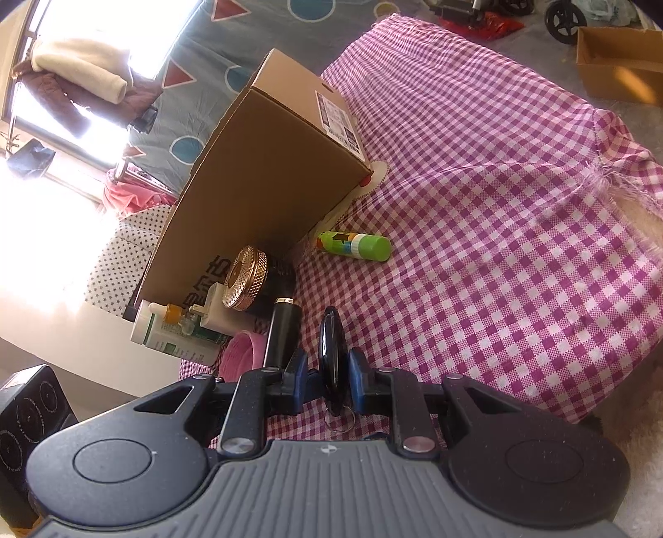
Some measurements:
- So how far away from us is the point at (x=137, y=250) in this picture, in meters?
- Around 1.152 m.
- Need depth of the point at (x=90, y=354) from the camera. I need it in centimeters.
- About 79.5 cm from the camera.
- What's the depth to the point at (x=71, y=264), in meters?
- I'd estimate 1.426 m.
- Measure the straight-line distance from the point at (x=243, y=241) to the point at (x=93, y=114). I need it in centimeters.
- Around 117.2 cm, point to point.
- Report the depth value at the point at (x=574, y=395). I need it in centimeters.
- 7.6 cm.
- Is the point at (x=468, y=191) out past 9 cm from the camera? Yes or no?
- Yes
